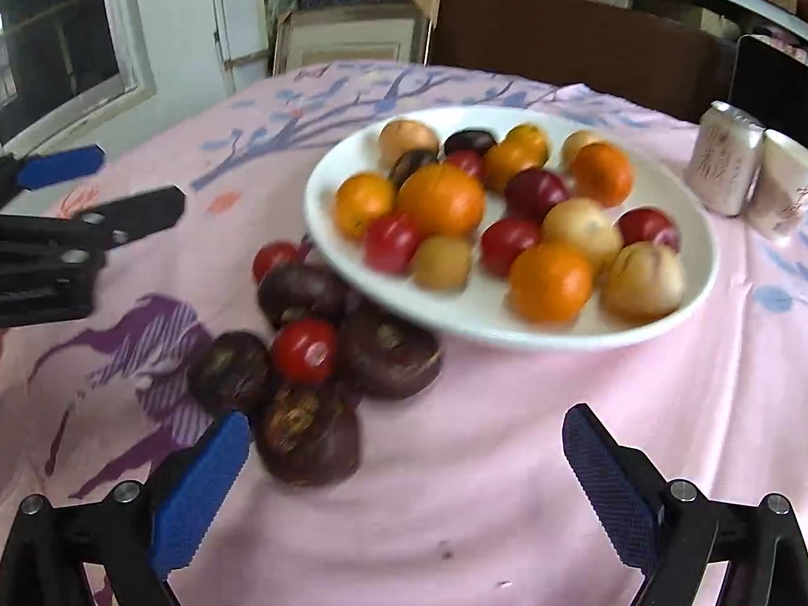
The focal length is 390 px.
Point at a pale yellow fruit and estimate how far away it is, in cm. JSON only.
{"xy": [644, 282], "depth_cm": 14.8}
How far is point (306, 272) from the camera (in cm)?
16.6
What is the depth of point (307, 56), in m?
1.188
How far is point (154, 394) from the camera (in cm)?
16.5
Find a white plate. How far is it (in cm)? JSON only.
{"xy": [470, 305], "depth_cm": 18.8}
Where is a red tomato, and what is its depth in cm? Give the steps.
Pixel: (304, 346)
Opposite edges: (304, 319), (304, 384)
Size in the image = 384 - 319 = 65 px
Physical size ~ 2.7 cm
Distance from the camera = focal length * physical size / size in the image = 390 * 2.7 / 65 = 16.2 cm
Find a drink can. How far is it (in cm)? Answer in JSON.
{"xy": [724, 162], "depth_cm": 22.9}
